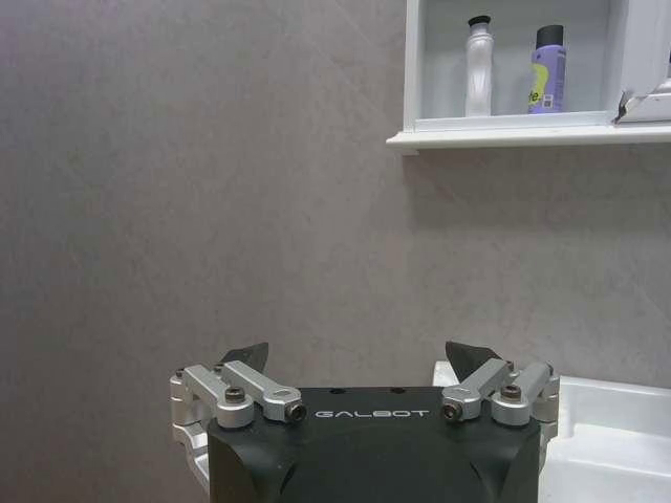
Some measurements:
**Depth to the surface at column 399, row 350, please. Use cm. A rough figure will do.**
77

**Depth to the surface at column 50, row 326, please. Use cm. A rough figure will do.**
107

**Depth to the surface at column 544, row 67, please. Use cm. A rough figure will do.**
56

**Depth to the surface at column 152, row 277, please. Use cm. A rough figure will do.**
94

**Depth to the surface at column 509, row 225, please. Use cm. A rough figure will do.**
68

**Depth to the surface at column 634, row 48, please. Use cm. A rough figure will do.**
50

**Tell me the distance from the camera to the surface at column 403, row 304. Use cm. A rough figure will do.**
76

